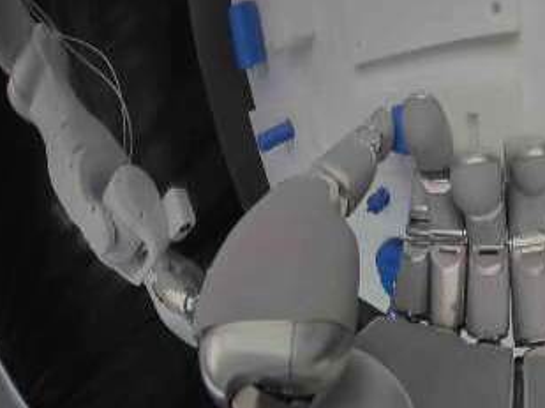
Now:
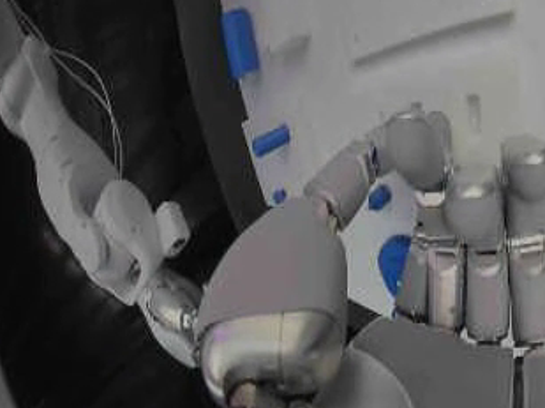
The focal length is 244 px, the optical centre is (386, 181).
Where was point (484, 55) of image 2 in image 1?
[486, 72]
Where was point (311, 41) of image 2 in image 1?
[315, 41]
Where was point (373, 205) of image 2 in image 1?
[372, 207]
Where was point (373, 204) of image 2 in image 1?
[372, 205]
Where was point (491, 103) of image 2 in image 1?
[491, 122]
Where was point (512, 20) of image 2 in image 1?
[517, 39]
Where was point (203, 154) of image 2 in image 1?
[212, 138]
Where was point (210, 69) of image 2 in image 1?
[219, 57]
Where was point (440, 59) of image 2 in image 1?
[442, 71]
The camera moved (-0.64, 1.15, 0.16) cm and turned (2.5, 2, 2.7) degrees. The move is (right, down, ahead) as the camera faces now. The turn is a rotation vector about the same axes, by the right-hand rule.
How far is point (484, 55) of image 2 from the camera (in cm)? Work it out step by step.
In image 1: (486, 72)
Lens distortion: too large to triangulate
Depth ≈ 12.1 cm
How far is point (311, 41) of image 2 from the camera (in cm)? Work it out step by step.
In image 1: (315, 41)
Lens distortion: too large to triangulate
Depth ≈ 18.9 cm
